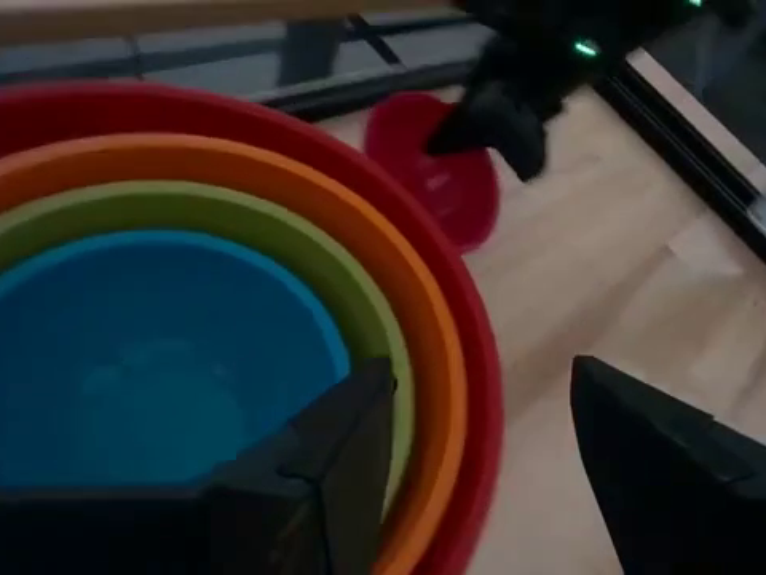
Operator: To end up at the red bowl at (x=449, y=181), should the yellow-green bowl at (x=118, y=206) be nudged left or right?
Robot: Right
Operator: Retreating from the orange bowl at (x=34, y=174): gripper down or up in the image?
Robot: Down
Operator: In the frame, is the blue bowl at (x=144, y=348) to the right or to the left of the red bowl at (x=449, y=181)?
Robot: Left
Operator: Tell me whether the blue bowl at (x=144, y=348) needs to go down or up in the image to reach the red bowl at (x=449, y=181).
Robot: Up
Operator: Down or up in the picture: which way must the blue bowl at (x=144, y=348) go to end up at the yellow-green bowl at (x=118, y=206)?
Robot: Up
Operator: In this wrist photo, which way must the orange bowl at (x=34, y=174) be shifted sideways to sit at the horizontal centre?
Robot: Right
Operator: Looking at this image, if the gripper moves 16cm forward, will the fingertips travel beyond the red bowl at (x=449, y=181)? Answer yes or no.
Robot: No
Operator: Would getting the red bowl at (x=449, y=181) to the orange bowl at (x=34, y=174) involve moving it closer to the camera or farther from the camera?
Robot: Closer
